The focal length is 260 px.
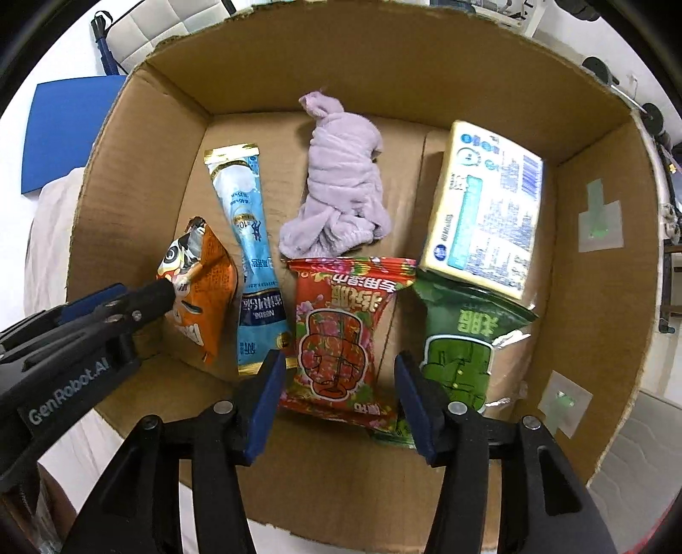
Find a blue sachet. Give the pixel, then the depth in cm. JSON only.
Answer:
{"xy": [252, 255], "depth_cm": 16.1}

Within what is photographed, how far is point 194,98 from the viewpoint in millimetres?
153

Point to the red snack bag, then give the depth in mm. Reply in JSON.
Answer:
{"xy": [341, 336], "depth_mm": 152}

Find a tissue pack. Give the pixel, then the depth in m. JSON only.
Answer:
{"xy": [486, 209], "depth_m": 0.107}

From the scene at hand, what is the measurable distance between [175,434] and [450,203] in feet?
0.474

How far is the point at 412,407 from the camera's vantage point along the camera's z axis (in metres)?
0.085

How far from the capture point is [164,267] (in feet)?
0.473

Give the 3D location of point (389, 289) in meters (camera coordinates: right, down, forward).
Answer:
(0.027, 0.001, 0.143)

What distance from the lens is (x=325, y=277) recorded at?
6.00 inches

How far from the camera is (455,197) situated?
11.0cm

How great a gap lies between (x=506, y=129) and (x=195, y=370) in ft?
1.000

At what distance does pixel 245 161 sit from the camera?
16.8cm

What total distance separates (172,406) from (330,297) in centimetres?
13.5

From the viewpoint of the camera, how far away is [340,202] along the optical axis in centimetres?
14.1

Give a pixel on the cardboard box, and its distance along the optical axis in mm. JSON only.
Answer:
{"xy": [141, 141], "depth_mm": 133}

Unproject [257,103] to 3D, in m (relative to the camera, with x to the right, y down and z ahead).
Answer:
(-0.066, -0.148, 0.165)

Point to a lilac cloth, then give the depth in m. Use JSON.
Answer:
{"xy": [341, 179], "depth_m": 0.137}

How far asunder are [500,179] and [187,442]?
16.9 centimetres

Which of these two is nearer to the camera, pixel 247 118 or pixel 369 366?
pixel 369 366

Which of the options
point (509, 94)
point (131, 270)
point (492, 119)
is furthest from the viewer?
point (131, 270)

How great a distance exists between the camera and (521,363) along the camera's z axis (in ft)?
0.503

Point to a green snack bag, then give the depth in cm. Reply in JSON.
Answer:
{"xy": [464, 345], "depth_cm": 12.0}

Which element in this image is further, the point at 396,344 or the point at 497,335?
the point at 396,344
